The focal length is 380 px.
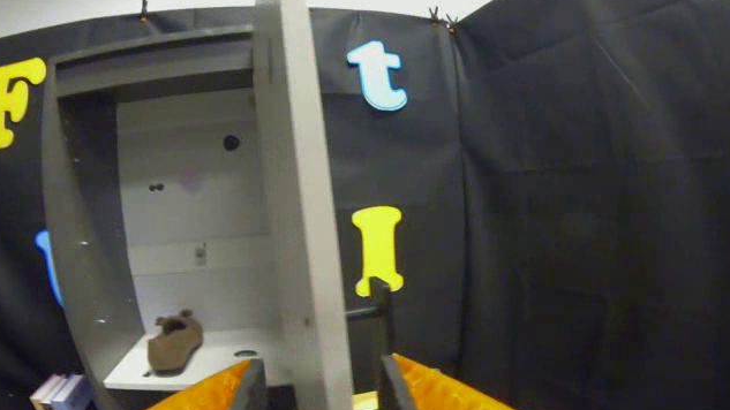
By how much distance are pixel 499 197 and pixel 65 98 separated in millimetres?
1160

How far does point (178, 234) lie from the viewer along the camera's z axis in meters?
0.738

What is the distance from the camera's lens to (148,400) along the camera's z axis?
58.4 cm

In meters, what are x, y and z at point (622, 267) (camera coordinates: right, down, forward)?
(0.634, 0.175, 0.759)

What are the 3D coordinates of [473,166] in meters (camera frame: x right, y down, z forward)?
(0.370, -0.148, 1.244)

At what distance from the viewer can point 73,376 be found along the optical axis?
0.553 metres

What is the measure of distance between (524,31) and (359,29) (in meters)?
0.541

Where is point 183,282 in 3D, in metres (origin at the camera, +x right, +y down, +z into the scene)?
(-0.390, 0.198, 0.741)

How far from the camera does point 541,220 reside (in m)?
1.003

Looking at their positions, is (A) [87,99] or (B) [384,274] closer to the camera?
(A) [87,99]

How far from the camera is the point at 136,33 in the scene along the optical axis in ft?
2.878

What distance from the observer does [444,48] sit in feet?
4.044

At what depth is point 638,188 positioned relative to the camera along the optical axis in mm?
711

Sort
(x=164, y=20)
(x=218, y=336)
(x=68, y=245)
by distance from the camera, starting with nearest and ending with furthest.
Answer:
1. (x=68, y=245)
2. (x=218, y=336)
3. (x=164, y=20)

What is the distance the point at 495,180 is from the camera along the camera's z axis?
1153 mm

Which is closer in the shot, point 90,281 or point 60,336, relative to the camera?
point 90,281

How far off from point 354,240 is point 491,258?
46.5 centimetres

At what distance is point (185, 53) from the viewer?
49.1 centimetres

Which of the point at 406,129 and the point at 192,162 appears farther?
the point at 406,129

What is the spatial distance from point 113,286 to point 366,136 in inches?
33.36

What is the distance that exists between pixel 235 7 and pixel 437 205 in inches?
38.26

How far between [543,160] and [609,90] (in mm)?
307

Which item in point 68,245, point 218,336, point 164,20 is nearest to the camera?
point 68,245
